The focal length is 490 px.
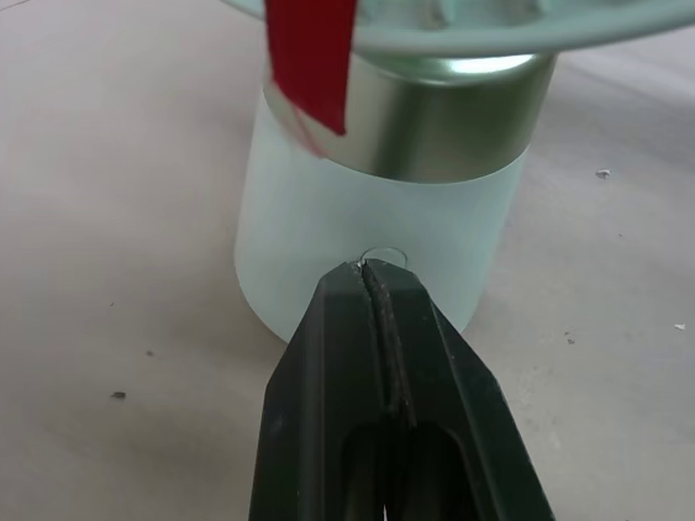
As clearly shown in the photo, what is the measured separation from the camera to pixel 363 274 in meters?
0.093

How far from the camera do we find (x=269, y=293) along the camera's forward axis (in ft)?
0.419

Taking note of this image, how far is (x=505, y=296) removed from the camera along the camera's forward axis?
0.513 feet

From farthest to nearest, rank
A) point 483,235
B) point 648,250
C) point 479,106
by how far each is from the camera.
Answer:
1. point 648,250
2. point 483,235
3. point 479,106

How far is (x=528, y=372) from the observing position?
0.140 meters

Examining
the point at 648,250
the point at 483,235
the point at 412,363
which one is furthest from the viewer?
the point at 648,250

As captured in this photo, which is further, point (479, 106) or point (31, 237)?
point (31, 237)

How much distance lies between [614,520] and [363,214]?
9.4 cm

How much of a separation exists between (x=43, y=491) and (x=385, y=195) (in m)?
0.094

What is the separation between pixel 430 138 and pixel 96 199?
11.2 cm

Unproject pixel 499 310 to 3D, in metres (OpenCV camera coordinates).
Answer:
(0.047, 0.015, 0.152)

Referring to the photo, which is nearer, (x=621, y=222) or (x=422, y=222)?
(x=422, y=222)

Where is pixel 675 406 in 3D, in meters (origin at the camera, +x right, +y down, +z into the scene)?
(0.094, 0.042, 0.140)

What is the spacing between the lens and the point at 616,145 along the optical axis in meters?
0.231

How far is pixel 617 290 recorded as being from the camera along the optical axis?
0.167 meters

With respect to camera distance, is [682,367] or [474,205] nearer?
[474,205]

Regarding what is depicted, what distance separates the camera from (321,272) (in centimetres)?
11.4

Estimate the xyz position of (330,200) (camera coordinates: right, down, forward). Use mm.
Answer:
(-4, -13, 104)

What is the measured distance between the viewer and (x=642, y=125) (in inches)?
9.80

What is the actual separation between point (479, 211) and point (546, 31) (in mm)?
57

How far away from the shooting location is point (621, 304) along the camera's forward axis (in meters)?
0.163

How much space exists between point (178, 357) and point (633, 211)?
7.16 inches
